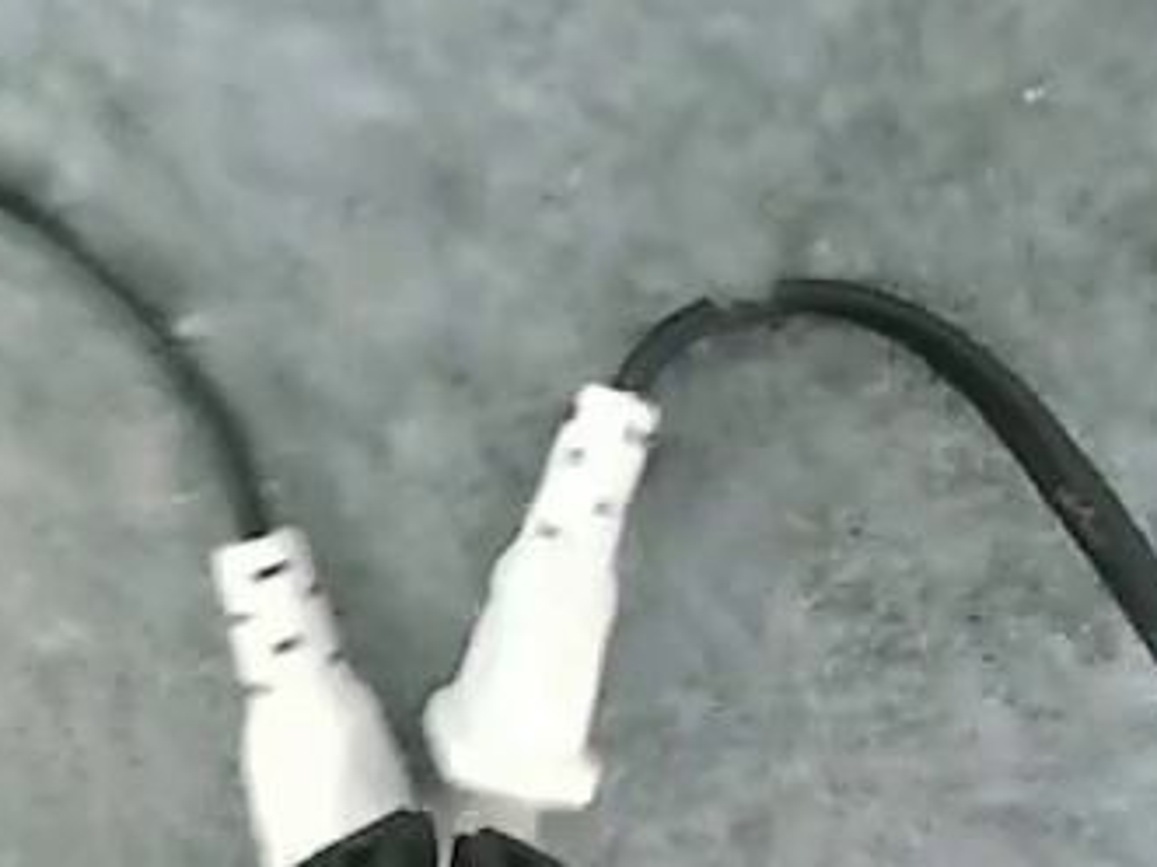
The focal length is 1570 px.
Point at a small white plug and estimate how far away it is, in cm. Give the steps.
Location: (508, 721)
Edge pixels: (504, 797), (563, 428)
Size in pixels = √((563 - 504)² + (797 - 428)²) = 374 px
Actual size ≈ 3.6 cm
Depth = focal length · actual size / size in pixels = 1570 · 3.6 / 374 = 15.1 cm
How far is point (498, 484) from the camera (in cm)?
15.8
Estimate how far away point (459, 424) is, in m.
0.155
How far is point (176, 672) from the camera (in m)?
0.165
